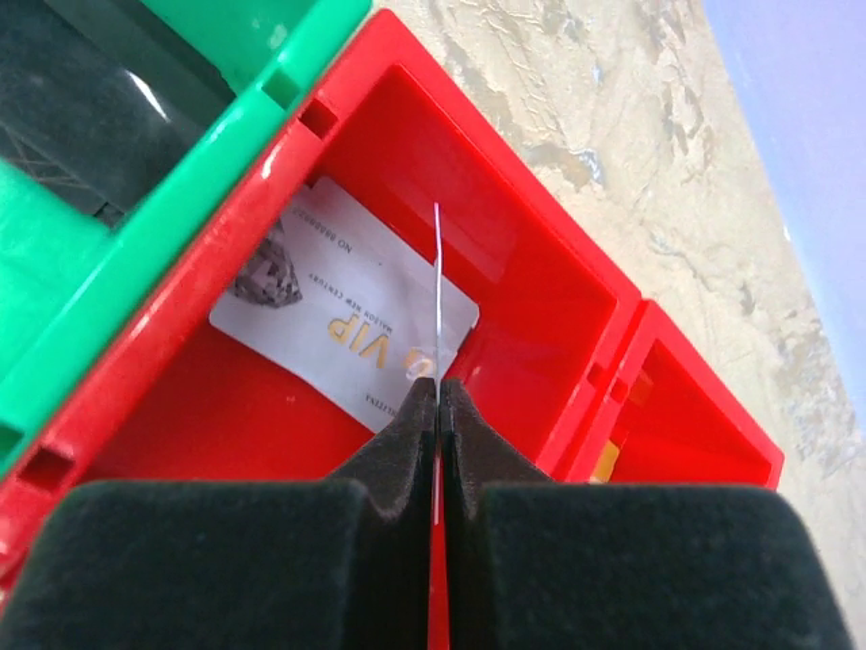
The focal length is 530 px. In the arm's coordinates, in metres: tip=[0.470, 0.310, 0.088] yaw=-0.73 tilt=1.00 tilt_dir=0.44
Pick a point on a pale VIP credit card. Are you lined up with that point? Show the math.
Pale VIP credit card: pixel (332, 298)
Going straight down, the gripper lands at: (358, 374)
Offset right in the image: about -0.010 m
Offset up in the image: about 0.028 m
Image right, in the arm's axes = (cos(yaw), sin(yaw)) = (cos(-0.73), sin(-0.73)) = (0.745, -0.667)
Image up, in the arm's axes = (-sin(yaw), cos(yaw)) = (0.667, 0.745)
Move = offset right * image right + offset up * image up = -0.010 * (0.745, -0.667) + 0.028 * (0.667, 0.745) = (0.011, 0.028) m
Goal = tip + move = (0.470, 0.310) + (0.011, 0.028) = (0.481, 0.338) m
Length of the move = sqrt(0.011^2 + 0.028^2) = 0.030 m
Lined up (within 0.02 m)? 0.030 >= 0.02, so no
